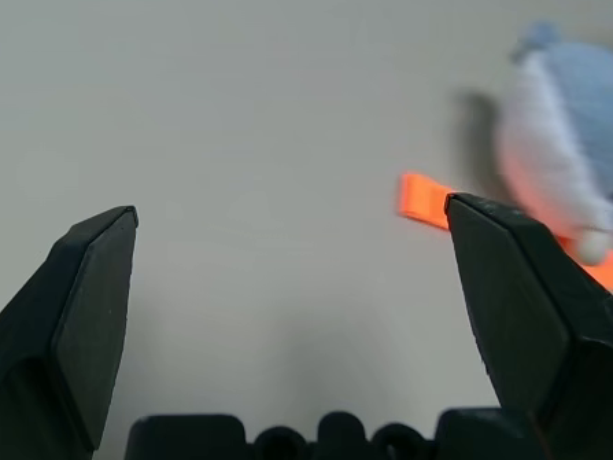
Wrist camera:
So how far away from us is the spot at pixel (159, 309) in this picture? I'd say 189 mm.
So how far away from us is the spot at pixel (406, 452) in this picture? I'd say 64 mm.
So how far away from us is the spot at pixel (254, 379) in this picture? I'd say 184 mm.
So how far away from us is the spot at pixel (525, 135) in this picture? I'd say 238 mm.
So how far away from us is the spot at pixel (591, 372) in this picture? I'd say 80 mm.
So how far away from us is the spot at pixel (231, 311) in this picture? I'd say 197 mm.
